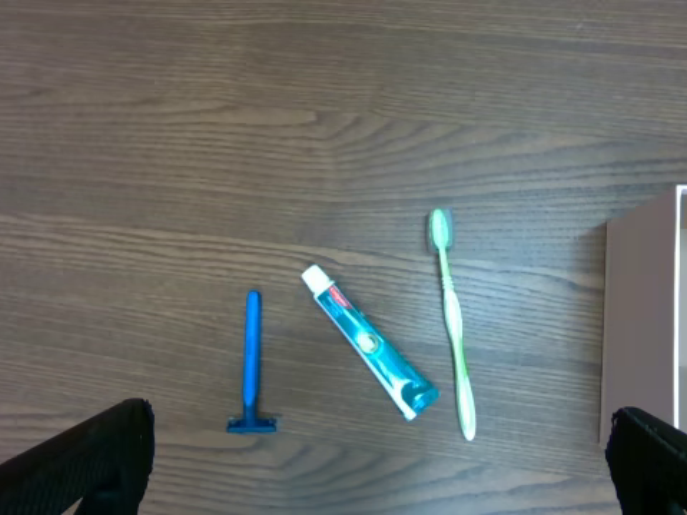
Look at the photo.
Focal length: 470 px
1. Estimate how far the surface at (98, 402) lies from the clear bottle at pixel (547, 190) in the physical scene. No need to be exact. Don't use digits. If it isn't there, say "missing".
missing
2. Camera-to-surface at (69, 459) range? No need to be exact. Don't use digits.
Seven centimetres
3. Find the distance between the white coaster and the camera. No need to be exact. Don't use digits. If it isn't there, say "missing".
missing
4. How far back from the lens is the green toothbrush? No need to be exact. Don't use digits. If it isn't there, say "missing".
Thirty-seven centimetres
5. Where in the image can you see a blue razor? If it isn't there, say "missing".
(252, 364)
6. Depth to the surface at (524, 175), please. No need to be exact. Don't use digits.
Thirty-nine centimetres
